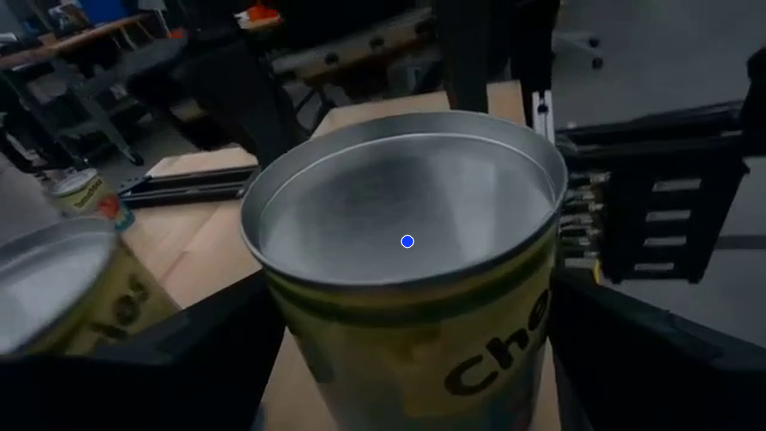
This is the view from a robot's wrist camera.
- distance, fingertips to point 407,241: 22 mm.
